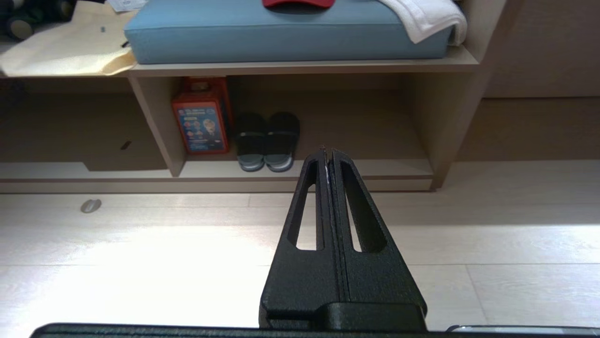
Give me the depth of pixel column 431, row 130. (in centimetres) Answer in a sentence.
I'd estimate 92.7 cm.
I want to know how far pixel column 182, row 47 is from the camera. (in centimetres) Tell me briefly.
About 68.5 cm.
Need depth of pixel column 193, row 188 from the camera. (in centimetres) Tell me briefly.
96.1 cm from the camera.
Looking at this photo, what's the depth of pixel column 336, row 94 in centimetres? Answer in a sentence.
I'd say 121.8 cm.
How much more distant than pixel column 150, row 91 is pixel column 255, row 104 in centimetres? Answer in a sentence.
I'd say 42.1 cm.
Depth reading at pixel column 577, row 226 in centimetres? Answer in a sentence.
I'd estimate 85.5 cm.
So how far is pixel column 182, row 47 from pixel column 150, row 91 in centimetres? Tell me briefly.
Somewhere around 16.1 cm.
